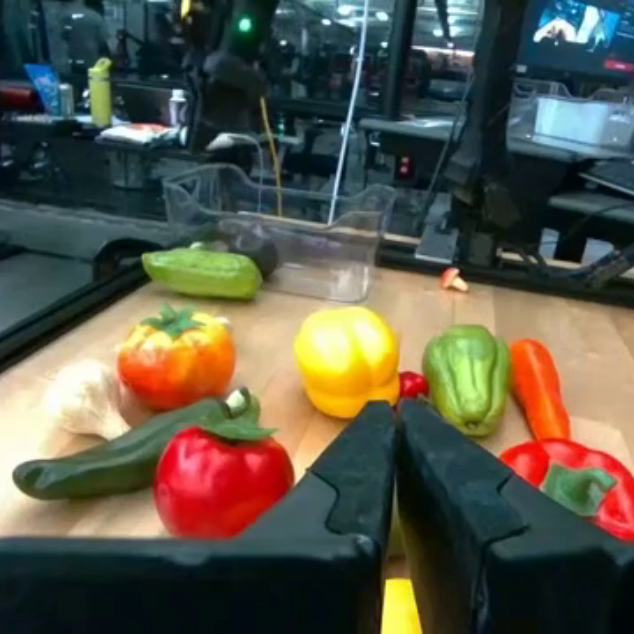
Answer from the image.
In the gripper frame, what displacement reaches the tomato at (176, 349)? Left 12.7 cm / down 9.5 cm / forward 26.5 cm
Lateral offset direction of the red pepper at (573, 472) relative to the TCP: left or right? Right
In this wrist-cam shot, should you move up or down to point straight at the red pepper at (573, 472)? Down
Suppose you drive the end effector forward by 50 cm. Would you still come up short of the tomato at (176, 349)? No
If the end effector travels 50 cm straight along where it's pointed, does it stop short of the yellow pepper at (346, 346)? No
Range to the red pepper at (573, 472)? Around 26.8 cm
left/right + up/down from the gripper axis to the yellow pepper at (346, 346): Left 1.1 cm / down 9.9 cm
